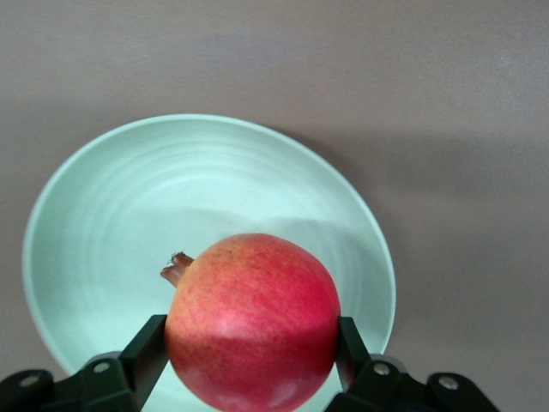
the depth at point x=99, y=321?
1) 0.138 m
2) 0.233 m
2) 0.233 m
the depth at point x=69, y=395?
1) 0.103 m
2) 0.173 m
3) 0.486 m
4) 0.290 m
1) 0.103 m
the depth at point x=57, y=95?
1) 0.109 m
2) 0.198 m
2) 0.198 m
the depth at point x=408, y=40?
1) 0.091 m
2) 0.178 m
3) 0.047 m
2) 0.178 m
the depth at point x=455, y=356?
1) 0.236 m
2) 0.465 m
1) 0.236 m
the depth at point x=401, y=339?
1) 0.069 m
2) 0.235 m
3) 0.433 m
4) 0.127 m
2) 0.235 m
